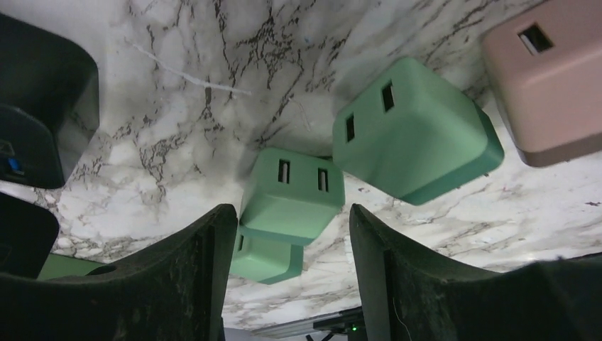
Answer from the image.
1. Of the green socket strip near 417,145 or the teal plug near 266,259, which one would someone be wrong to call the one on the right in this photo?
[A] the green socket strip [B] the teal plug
[B] the teal plug
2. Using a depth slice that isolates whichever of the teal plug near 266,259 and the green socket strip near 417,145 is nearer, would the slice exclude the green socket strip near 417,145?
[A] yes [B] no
[B] no
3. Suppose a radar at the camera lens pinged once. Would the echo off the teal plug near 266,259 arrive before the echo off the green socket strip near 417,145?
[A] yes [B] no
[B] no
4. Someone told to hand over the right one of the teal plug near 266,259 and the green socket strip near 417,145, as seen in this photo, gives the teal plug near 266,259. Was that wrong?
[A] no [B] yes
[B] yes
